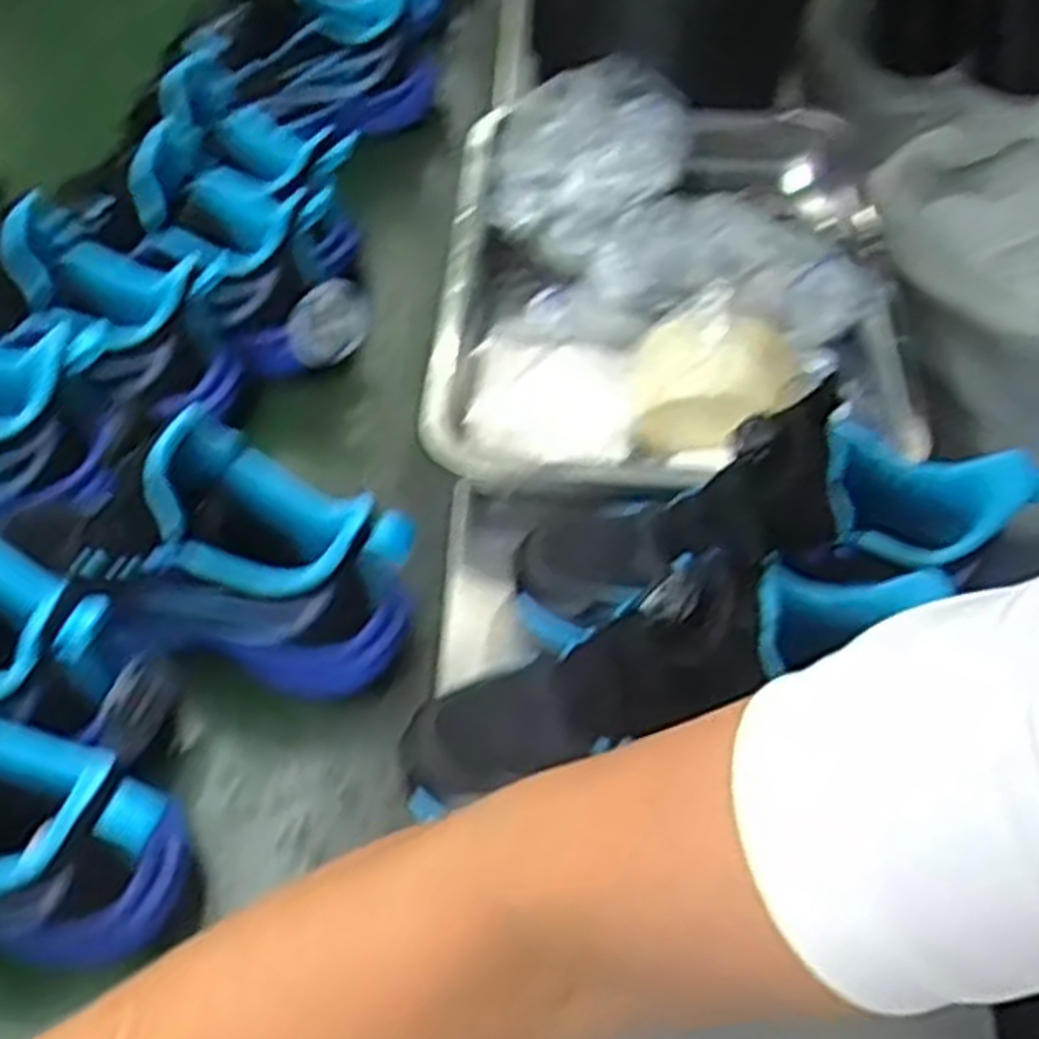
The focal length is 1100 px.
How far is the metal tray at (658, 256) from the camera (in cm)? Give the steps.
Opposite edges: (417, 422), (927, 422)
True size: about 31.2 cm
Size in the image = 927 - 417 = 510 px
Distance from the camera = focal length * true size / size in the image = 1100 * 31.2 / 510 = 67.3 cm
